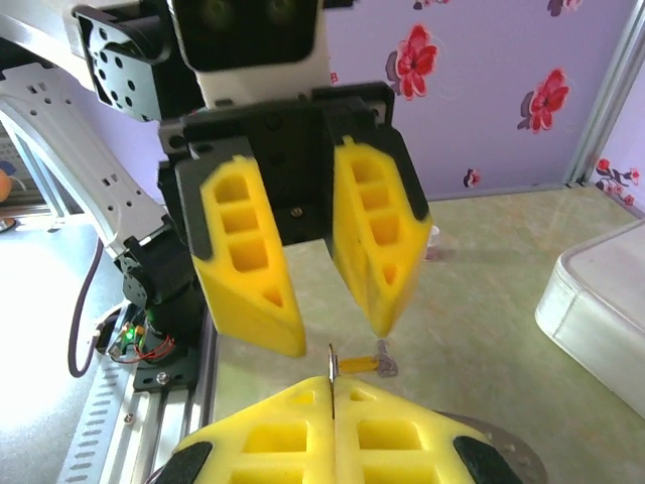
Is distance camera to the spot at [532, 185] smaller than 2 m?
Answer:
Yes.
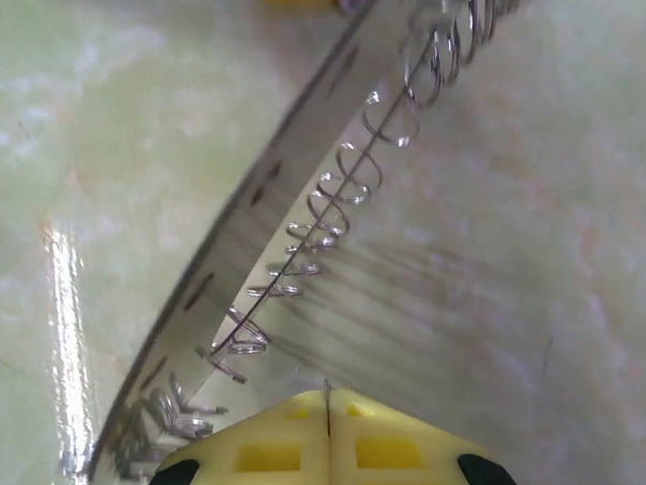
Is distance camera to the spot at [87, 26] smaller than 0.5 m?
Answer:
Yes.
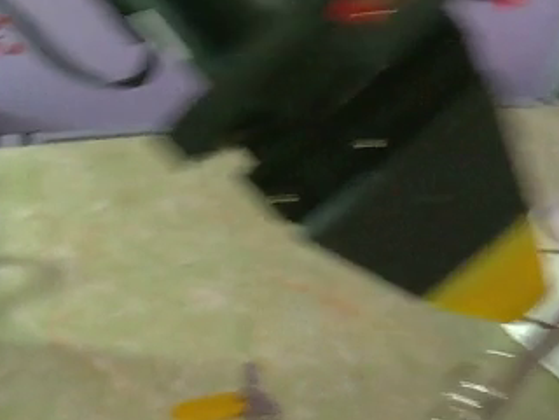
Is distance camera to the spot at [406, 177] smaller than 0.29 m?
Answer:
Yes.
